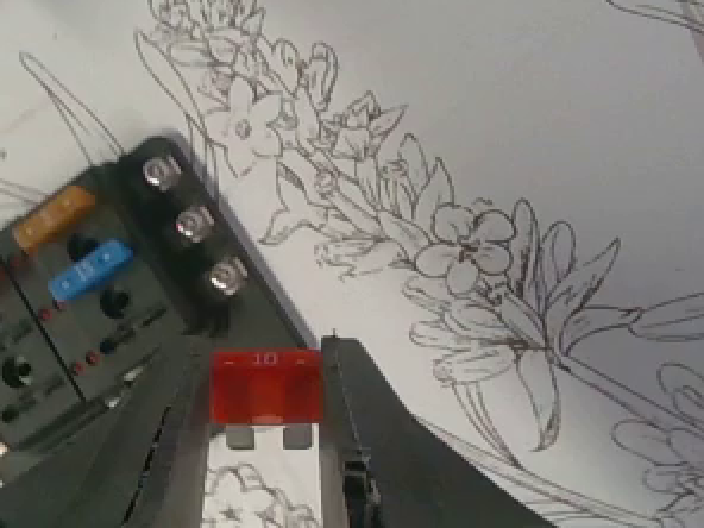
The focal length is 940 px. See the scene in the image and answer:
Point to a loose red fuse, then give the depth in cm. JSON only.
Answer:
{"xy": [267, 386], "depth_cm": 15.0}

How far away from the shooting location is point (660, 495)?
0.214 m

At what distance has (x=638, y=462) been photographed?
21.5 cm

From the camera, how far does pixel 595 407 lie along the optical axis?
0.217 meters

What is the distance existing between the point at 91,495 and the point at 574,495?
0.158 meters

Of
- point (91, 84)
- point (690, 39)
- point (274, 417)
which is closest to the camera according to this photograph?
point (274, 417)

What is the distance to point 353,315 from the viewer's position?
225 mm

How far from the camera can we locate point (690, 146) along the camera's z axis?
0.215 m

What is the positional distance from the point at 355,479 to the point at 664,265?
0.142m

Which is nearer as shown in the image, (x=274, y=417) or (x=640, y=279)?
(x=274, y=417)

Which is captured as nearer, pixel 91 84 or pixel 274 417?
pixel 274 417

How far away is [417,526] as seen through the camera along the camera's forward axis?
0.078m

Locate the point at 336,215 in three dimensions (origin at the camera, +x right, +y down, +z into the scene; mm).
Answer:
(-4, -12, 226)

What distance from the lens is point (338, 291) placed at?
8.89 inches

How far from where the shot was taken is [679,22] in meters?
0.216

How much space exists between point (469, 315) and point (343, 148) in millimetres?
50

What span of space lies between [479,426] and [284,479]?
0.159ft

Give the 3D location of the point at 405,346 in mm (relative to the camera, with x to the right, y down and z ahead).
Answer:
(12, 19, 223)
